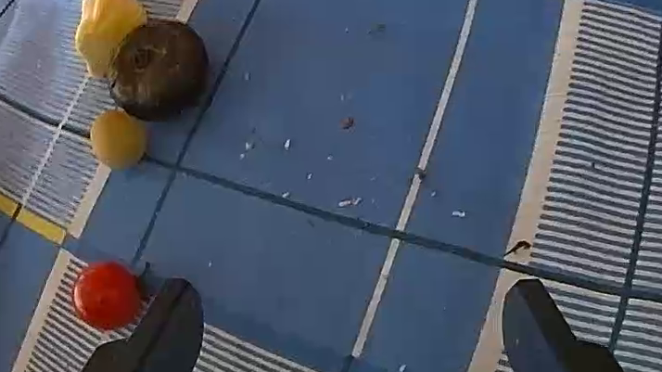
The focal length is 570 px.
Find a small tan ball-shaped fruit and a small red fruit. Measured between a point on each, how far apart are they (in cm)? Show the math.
Small tan ball-shaped fruit: pixel (119, 141), depth ≈ 21.7 cm
Small red fruit: pixel (108, 300), depth ≈ 18.5 cm
Difference in the image plane ≈ 5.7 cm
Depth difference = 21.7 - 18.5 = 3.2 cm
Distance = sqrt(difference in the image plane^2 + depth difference^2) = sqrt(5.7^2 + 3.2^2) = 6.5 cm
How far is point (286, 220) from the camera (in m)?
0.200
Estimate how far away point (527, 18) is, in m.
0.206
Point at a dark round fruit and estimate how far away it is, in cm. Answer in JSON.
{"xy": [159, 66], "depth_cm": 22.0}
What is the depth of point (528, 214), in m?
0.177
